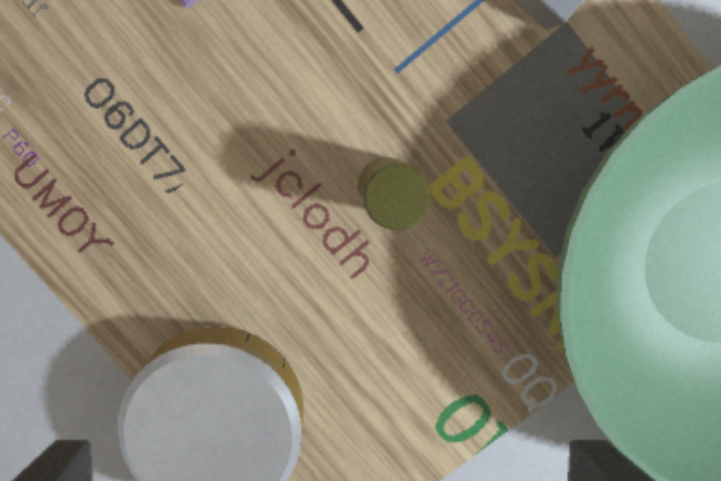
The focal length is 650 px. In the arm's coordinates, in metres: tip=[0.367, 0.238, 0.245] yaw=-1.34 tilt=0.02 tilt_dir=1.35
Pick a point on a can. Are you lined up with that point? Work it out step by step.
Can: at (212, 422)
Spot straight below the gripper: (328, 262)
Offset right in the image ≈ -0.052 m
Offset up in the image ≈ -0.066 m
Image right, in the arm's axes = (cos(yaw), sin(yaw)) = (cos(-1.34), sin(-1.34)) = (0.229, -0.973)
Image up, in the arm's axes = (-sin(yaw), cos(yaw)) = (0.973, 0.229)
Move = offset right × image right + offset up × image up = -0.052 × (0.229, -0.973) + (-0.066) × (0.973, 0.229) = (-0.076, 0.035) m
Goal = tip + move = (0.367, 0.238) + (-0.076, 0.035) = (0.291, 0.273) m
Distance to move = √((-0.076)² + 0.035²) = 0.084 m
Lined up (within 0.02 m)? 0.084 ≥ 0.02, so no
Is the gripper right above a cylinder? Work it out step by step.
Cylinder: at (394, 193)
Spot straight below the gripper: (328, 262)
Offset right in the image ≈ 0.027 m
Offset up in the image ≈ 0.039 m
Image right, in the arm's axes = (cos(yaw), sin(yaw)) = (cos(-1.34), sin(-1.34)) = (0.229, -0.973)
Image up, in the arm's axes = (-sin(yaw), cos(yaw)) = (0.973, 0.229)
Move = offset right × image right + offset up × image up = 0.027 × (0.229, -0.973) + 0.039 × (0.973, 0.229) = (0.044, -0.017) m
Goal = tip + move = (0.367, 0.238) + (0.044, -0.017) = (0.411, 0.221) m
Distance to move = √(0.044² + (-0.017)²) = 0.047 m
Lined up (within 0.02 m)? 0.047 ≥ 0.02, so no
